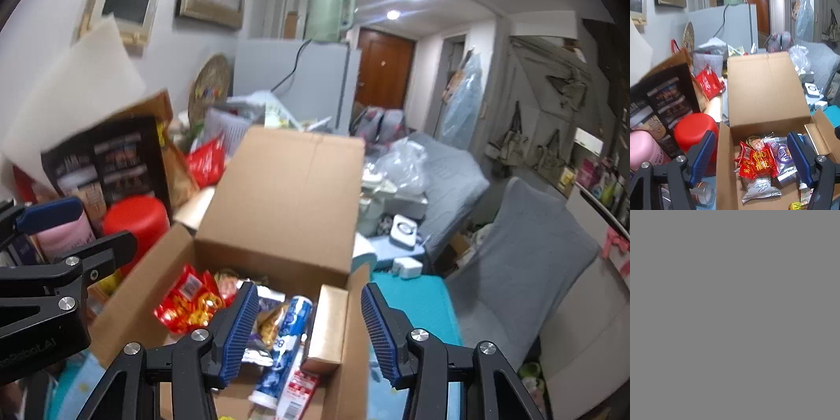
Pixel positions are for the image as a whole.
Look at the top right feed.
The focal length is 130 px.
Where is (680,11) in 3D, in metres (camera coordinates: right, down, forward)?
(-0.457, -0.718, 0.771)

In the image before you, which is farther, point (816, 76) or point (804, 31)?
point (804, 31)

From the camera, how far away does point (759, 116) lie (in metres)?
0.35

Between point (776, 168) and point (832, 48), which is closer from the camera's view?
point (776, 168)

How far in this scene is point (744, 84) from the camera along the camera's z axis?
392mm

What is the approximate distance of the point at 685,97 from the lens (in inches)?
12.59

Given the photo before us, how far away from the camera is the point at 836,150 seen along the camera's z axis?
0.701ft

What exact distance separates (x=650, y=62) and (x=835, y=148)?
2.102 ft

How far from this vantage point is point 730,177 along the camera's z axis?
236 millimetres

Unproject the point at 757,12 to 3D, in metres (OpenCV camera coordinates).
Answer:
(0.583, -2.614, 3.024)

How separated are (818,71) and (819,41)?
137.0 centimetres

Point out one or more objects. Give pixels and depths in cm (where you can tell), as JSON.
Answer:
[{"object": "white packet", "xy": [761, 188], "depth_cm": 23.9}, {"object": "gold carton", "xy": [816, 138], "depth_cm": 27.1}, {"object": "dark snack box", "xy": [661, 98], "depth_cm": 27.9}, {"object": "red canister", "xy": [695, 130], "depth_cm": 25.8}, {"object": "red bag", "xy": [710, 83], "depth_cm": 48.7}, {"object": "pink canister", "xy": [641, 147]}]

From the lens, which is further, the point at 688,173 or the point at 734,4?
the point at 734,4

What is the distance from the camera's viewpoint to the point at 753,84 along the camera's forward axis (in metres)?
0.39

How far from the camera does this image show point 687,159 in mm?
84

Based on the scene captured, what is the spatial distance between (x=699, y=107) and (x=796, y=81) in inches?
12.52

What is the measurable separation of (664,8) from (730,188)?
0.89 metres

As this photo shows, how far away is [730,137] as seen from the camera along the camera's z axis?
0.32 m
